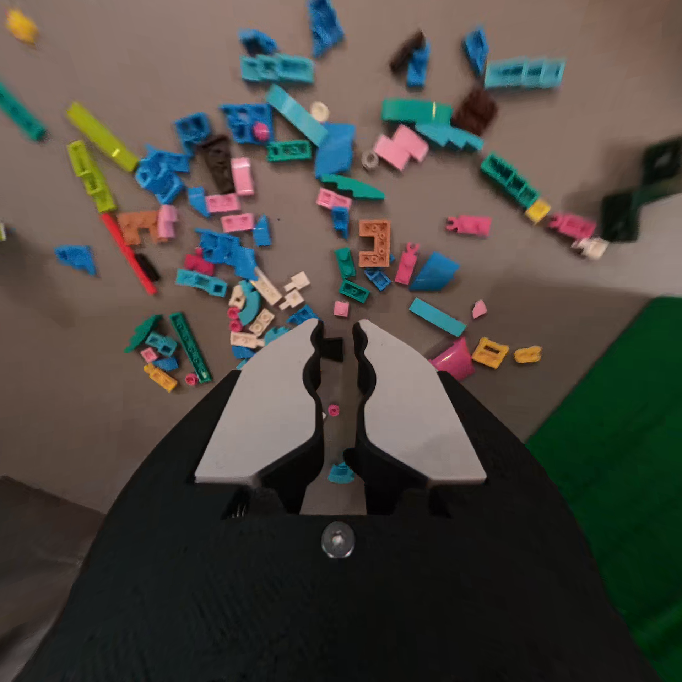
Prompt: Hey, which is nearer the camera, pixel [349, 169] or pixel [494, 448]?
Response: pixel [494, 448]

Prompt: From the camera, how far is pixel [495, 40] (cm)?
Response: 12.8 centimeters

Prompt: In terms of distance from the camera, does pixel [534, 19] exceed pixel [452, 388]? Write 1 for yes and 0 for no.
Response: 1

Prompt: Between pixel [623, 520] and pixel [33, 248], which is further from where the shot was taken?
Response: pixel [33, 248]

Prompt: Next, the distance between pixel [495, 40] and pixel [623, 520]. Give it in cm.
Response: 21.7 centimeters

